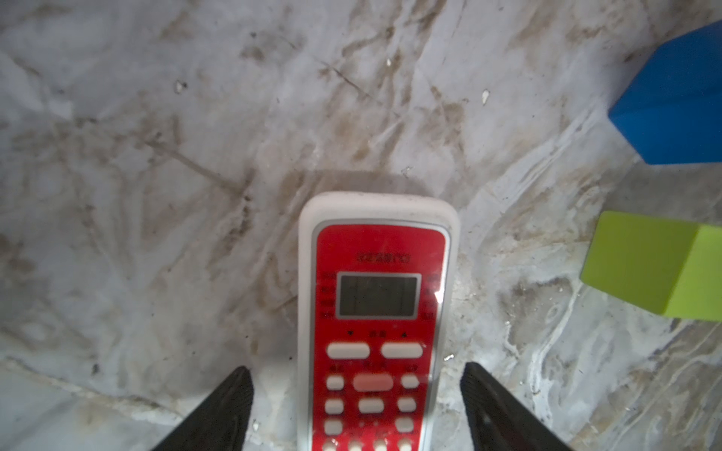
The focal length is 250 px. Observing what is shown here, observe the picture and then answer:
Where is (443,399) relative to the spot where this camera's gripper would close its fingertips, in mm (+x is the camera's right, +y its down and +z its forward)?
(42, 20, 24)

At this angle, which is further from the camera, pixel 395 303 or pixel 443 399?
pixel 443 399

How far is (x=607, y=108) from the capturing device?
0.10 metres

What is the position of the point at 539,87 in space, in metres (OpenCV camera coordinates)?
(0.067, -0.051, 0.092)

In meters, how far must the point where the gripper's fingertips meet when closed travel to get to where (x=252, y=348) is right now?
0.04

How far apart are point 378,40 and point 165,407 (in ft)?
0.51

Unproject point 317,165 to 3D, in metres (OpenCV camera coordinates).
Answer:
(-0.014, -0.024, 0.091)

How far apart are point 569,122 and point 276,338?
0.14m

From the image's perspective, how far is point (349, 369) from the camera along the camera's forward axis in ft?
0.29

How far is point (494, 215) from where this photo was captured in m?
0.10

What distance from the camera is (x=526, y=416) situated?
0.220ft

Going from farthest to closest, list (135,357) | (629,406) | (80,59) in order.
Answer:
(629,406), (135,357), (80,59)

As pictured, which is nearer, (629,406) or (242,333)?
(242,333)

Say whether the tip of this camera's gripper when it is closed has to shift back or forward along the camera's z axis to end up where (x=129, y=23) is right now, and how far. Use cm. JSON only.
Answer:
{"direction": "back", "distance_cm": 1.7}

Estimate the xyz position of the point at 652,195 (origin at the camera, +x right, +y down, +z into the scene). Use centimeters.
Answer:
(12.4, -1.6, 10.6)

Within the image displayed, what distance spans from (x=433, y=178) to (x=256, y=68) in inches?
2.76

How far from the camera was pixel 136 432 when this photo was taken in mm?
107

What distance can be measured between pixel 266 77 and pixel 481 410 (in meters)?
0.12

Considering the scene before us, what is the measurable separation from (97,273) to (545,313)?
0.18m

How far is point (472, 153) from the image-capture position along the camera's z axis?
0.10 metres

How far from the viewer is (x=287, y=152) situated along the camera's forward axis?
0.292ft

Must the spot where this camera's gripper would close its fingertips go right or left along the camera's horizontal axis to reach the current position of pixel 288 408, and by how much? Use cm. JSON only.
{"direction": "left", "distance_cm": 2.8}

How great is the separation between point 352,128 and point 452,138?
0.122ft

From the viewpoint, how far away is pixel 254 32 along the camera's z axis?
8.1 cm

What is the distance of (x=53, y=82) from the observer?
0.257 feet

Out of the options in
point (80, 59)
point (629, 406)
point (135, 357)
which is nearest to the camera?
point (80, 59)

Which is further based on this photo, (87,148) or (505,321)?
(505,321)
